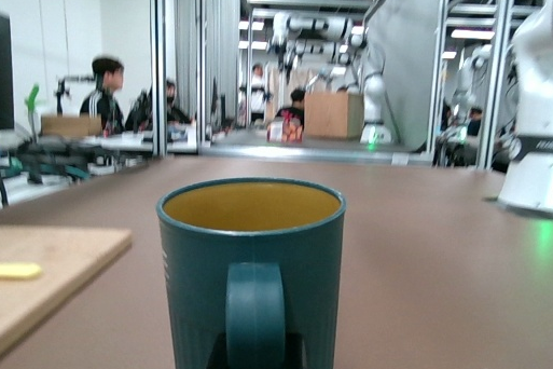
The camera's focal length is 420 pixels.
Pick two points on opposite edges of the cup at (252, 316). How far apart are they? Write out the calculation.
True size ≈ 6.4 cm
Edges: (170, 316), (335, 316)
Apparent size = 335 - 170 = 165 px
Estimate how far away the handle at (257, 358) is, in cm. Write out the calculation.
True size ≈ 1.7 cm
Edges: (227, 358), (284, 358)
Apparent size = 284 - 227 = 57 px
Depth = focal length · true size / apparent size = 420 · 1.7 / 57 = 12.5 cm
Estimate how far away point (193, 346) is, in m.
0.157
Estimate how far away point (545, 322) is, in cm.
36.3
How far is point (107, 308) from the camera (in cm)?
36.2
